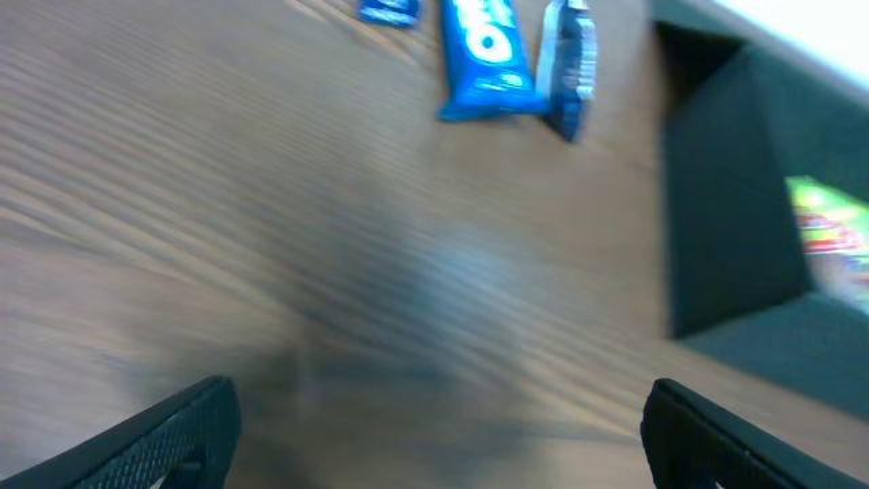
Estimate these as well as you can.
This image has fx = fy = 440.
Prompt: What is the forward (approach-axis) distance from the jaw tips to the Oreo biscuit packet at pixel x=490, y=82, in cm?
Response: In the pointing direction, the distance still to close between the jaws and the Oreo biscuit packet at pixel x=490, y=82 is 18.7 centimeters.

Prompt: If I wanted my jaws lined up with the Oreo biscuit packet at pixel x=490, y=82, how far would I slide sideways, in cm?
Response: Laterally, the Oreo biscuit packet at pixel x=490, y=82 lies away from the gripper tips by 2.9 centimeters to the right.

Prompt: What's the image-vertical offset of the Oreo biscuit packet at pixel x=490, y=82 from the gripper's line in the wrist camera, in cm?
Response: In the gripper frame, the Oreo biscuit packet at pixel x=490, y=82's up/down displacement from the approach line is 4.6 centimeters up.

